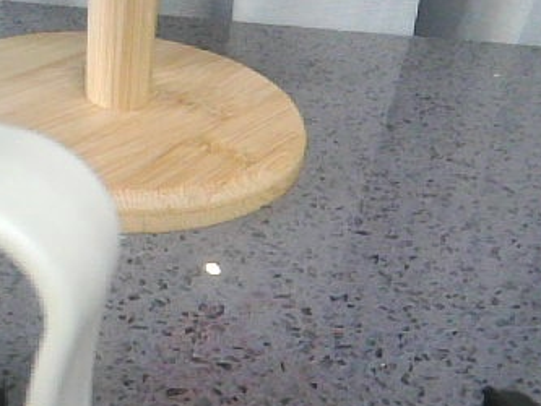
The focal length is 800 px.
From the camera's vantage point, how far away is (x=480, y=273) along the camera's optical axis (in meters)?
0.237

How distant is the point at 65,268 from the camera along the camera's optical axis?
0.258 feet

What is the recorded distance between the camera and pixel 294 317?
204 millimetres

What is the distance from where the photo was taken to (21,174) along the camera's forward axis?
0.082 meters

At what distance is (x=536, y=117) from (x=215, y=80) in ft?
0.475

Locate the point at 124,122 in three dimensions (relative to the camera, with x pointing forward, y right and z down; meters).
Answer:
(0.260, -0.047, -0.026)

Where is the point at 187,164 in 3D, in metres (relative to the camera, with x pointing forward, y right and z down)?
(0.244, -0.025, -0.012)

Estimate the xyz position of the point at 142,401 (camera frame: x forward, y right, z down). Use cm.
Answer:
(17.0, -2.8, 4.3)

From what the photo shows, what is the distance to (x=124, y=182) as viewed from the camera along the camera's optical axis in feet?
0.750

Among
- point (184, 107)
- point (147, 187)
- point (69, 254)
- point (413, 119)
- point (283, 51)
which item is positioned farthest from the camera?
point (283, 51)

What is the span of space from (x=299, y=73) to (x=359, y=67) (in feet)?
0.114

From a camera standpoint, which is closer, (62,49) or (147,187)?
(147,187)

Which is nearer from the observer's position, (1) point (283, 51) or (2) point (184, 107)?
(2) point (184, 107)

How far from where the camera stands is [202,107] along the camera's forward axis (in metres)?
0.279

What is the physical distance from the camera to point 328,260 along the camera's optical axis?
230 mm

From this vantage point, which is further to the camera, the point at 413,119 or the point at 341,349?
the point at 413,119

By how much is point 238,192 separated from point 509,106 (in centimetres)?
17.0

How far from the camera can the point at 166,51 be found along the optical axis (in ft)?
1.057

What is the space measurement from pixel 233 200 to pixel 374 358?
69 millimetres

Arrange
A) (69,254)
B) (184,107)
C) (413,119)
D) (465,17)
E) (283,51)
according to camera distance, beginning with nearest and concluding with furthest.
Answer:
(69,254)
(184,107)
(413,119)
(283,51)
(465,17)

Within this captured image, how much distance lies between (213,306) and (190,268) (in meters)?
0.017

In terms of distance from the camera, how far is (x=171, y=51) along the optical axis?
1.059 ft
